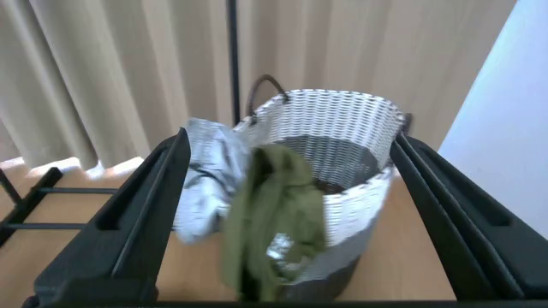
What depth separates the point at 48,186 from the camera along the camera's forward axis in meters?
0.96

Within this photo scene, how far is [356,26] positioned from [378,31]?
0.08 metres

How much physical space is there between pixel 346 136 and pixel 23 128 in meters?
1.04

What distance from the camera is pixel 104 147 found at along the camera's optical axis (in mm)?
1003

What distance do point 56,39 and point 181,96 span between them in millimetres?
357

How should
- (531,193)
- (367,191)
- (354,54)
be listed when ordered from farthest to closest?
(354,54)
(531,193)
(367,191)

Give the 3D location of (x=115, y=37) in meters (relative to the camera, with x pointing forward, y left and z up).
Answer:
(0.764, 0.434, 0.328)

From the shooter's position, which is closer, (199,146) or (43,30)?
(199,146)

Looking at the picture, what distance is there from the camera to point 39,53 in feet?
2.58

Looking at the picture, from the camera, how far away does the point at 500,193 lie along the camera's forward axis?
0.82 m

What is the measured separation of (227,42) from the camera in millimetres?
825

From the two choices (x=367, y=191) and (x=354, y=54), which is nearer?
(x=367, y=191)

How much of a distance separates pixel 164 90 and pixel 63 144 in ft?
1.42

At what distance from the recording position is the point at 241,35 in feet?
2.67

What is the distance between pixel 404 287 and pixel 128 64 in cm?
99.6

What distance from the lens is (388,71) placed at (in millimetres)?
977

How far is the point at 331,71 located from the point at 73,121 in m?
0.90

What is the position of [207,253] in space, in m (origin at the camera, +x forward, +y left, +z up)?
(0.788, 0.183, -0.278)

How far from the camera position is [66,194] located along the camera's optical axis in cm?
93.6

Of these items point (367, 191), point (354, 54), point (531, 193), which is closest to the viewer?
point (367, 191)

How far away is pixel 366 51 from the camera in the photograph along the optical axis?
91.4 cm

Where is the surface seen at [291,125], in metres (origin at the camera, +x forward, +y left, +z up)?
(0.760, -0.053, 0.082)
